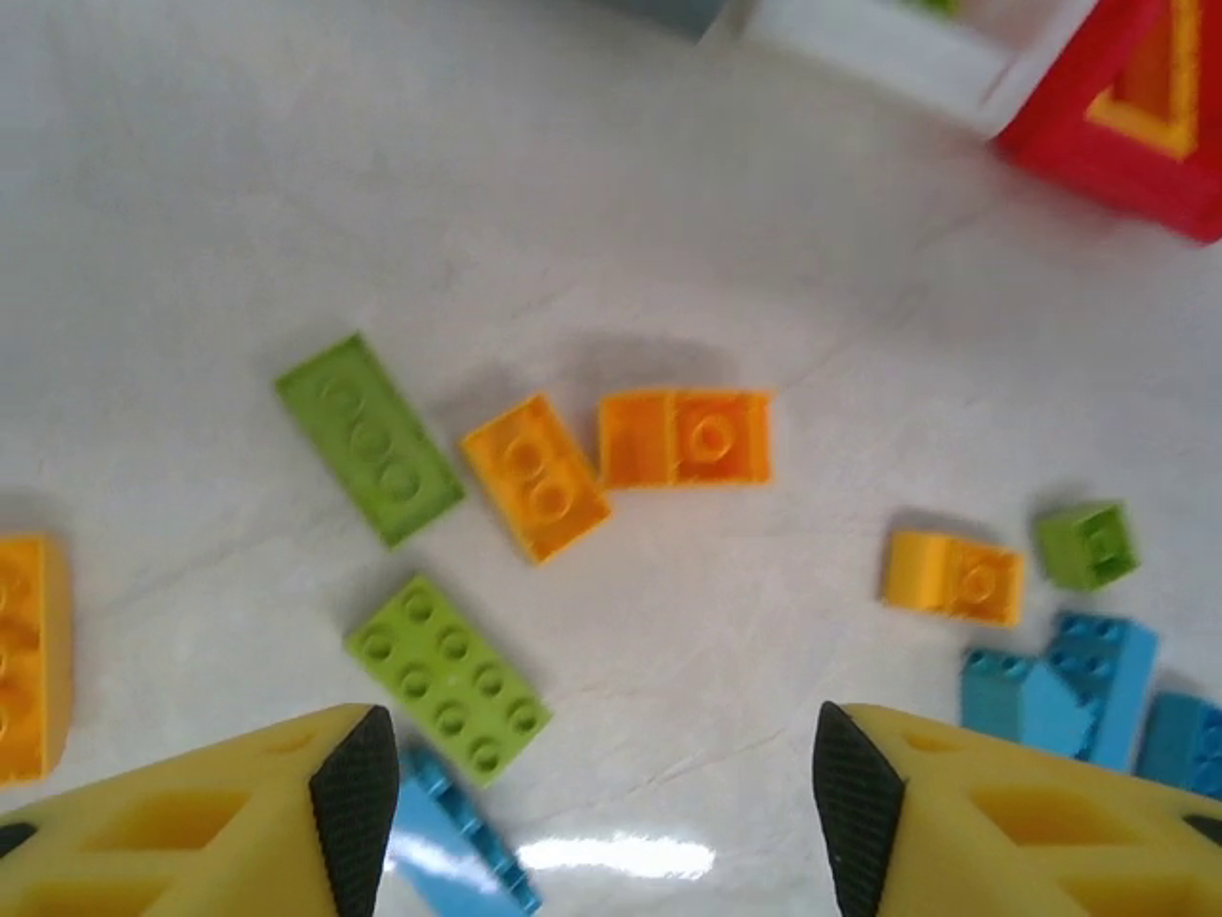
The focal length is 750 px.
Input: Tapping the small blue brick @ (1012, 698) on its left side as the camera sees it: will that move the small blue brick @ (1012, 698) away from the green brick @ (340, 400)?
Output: yes
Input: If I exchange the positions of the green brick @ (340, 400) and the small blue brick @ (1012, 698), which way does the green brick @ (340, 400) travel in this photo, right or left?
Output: right
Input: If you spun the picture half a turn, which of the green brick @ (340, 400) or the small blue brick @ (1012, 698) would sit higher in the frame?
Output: the small blue brick
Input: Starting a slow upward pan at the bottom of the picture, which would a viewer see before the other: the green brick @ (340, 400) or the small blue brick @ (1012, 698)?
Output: the small blue brick
